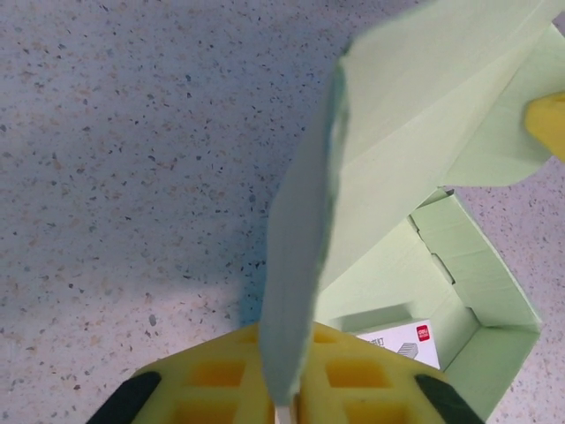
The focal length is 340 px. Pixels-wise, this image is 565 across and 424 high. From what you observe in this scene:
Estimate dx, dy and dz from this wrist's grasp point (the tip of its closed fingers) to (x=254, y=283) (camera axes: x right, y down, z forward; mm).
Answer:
(-17, 7, 101)

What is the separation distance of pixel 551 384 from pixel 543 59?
9.62 inches

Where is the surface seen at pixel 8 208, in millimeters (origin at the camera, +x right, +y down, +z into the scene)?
(-130, -2, 161)

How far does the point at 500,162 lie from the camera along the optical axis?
0.171 metres

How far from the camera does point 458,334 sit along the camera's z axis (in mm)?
236

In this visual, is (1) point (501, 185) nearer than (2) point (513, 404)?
Yes

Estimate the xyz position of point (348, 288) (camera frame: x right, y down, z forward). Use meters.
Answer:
(0.041, 0.047, 0.212)

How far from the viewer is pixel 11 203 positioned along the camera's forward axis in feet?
0.532

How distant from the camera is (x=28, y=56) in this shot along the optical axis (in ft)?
0.592

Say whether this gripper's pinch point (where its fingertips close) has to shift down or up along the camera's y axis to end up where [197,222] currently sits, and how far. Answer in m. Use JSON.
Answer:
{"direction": "up", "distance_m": 0.028}

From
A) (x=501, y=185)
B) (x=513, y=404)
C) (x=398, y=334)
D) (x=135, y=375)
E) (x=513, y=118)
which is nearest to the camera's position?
(x=135, y=375)

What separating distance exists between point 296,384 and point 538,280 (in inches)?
12.01

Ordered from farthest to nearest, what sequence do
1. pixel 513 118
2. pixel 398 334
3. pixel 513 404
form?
pixel 513 404, pixel 398 334, pixel 513 118

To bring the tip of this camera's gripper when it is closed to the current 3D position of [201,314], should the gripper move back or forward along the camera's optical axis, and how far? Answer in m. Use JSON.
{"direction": "forward", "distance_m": 0.088}

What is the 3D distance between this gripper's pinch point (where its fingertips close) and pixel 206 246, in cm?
10.7

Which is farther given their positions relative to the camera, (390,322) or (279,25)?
(279,25)

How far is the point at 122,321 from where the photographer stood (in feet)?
0.547

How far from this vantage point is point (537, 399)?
247mm

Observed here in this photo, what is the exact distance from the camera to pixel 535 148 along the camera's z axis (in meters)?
0.161

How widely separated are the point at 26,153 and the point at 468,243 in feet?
0.845

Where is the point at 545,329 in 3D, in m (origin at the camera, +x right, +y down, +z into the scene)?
(0.207, 0.093, 0.267)

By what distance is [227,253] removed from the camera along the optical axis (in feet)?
0.633

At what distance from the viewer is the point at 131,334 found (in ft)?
0.548

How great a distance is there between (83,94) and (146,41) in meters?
0.051

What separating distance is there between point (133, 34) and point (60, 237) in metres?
0.126

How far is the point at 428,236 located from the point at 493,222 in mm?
80

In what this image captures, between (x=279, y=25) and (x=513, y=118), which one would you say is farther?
(x=279, y=25)
